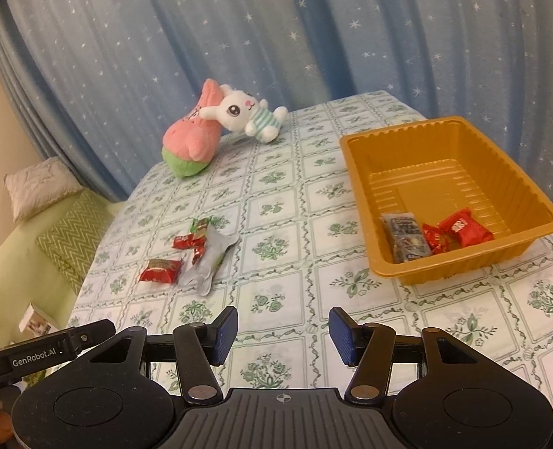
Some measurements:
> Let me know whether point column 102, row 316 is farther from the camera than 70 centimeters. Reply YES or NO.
NO
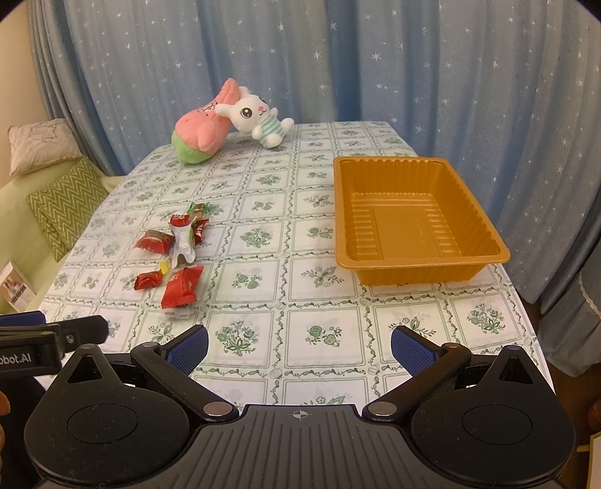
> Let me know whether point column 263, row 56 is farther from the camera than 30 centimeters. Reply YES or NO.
YES
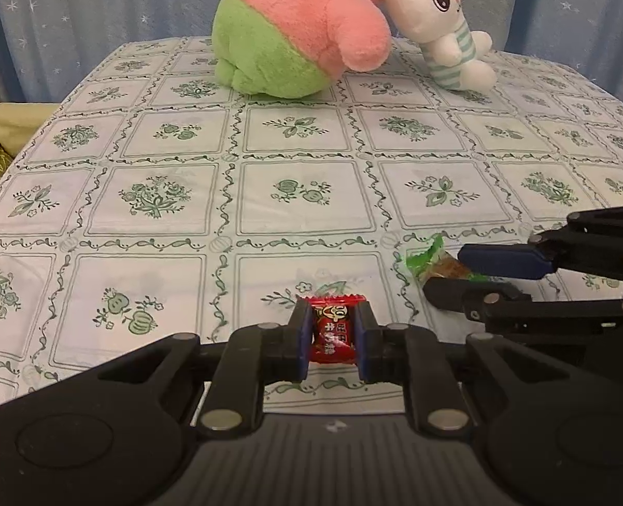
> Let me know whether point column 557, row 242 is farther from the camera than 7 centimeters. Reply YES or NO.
YES
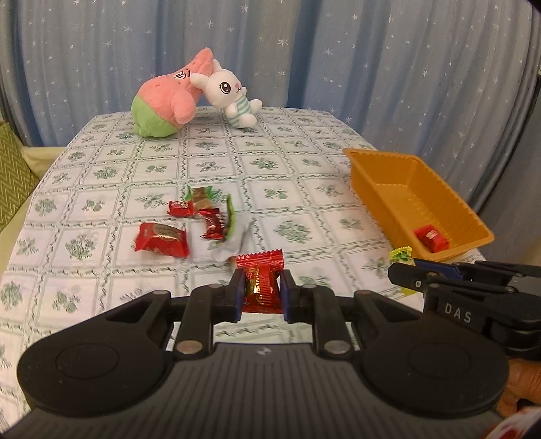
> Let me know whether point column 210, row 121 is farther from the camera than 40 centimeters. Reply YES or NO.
YES
